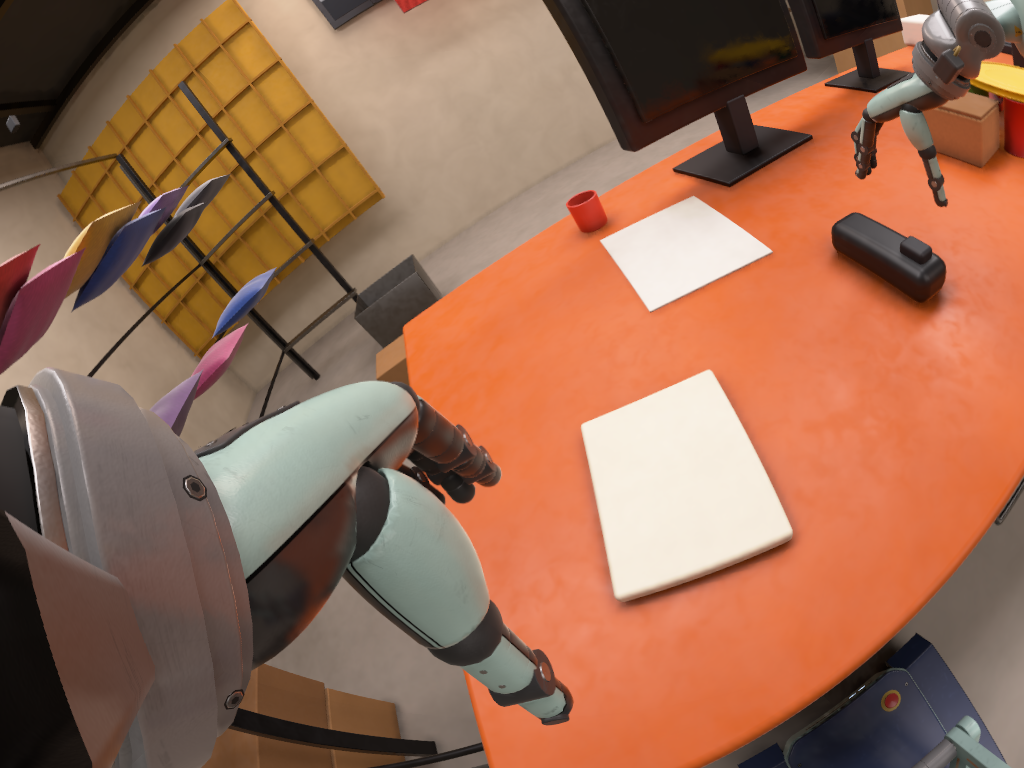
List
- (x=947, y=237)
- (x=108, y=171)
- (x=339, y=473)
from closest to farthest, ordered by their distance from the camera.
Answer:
(x=339, y=473), (x=947, y=237), (x=108, y=171)

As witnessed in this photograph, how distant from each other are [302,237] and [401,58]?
1.956 metres

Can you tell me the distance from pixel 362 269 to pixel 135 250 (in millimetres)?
2898

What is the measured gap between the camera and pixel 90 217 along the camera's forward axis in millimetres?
2500

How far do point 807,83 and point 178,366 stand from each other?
7.117 metres

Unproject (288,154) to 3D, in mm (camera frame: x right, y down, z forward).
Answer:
(-1957, -2009, 3004)

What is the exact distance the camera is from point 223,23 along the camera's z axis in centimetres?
209.9

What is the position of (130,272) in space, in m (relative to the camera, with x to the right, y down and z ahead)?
(-3.839, -1.122, 2.971)

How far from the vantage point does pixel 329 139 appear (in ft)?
10.008

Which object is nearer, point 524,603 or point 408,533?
point 408,533

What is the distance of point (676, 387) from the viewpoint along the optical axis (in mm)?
460

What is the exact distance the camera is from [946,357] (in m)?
0.291

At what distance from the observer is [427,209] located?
3925 mm

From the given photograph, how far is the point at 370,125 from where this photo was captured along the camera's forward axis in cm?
330.7

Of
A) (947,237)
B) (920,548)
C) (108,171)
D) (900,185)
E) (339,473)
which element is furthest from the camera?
(108,171)

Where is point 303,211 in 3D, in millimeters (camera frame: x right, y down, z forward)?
(-1858, -1537, 3276)

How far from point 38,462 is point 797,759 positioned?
1078 mm

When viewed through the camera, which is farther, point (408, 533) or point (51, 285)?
point (51, 285)

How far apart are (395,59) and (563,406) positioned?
4.029 meters

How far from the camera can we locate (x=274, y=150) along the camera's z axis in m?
2.940

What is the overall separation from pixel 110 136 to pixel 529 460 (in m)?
4.764

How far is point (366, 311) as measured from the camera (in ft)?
9.154

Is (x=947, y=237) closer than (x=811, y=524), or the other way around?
(x=811, y=524)
